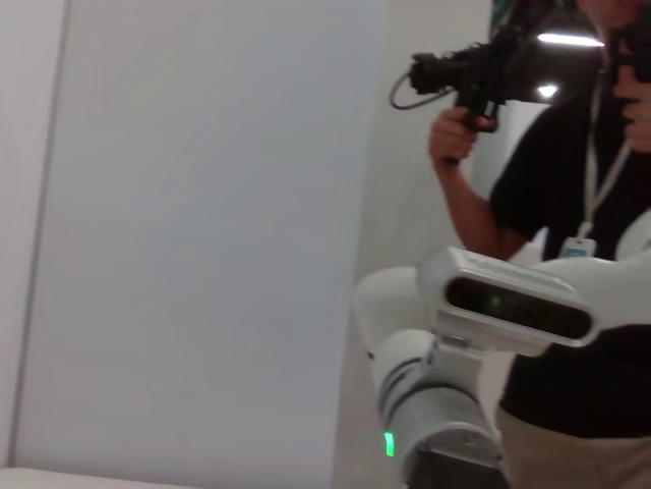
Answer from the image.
range to the point at 197,114	75.7 centimeters
pixel of the person	570,203
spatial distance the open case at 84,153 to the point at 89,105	not in this picture
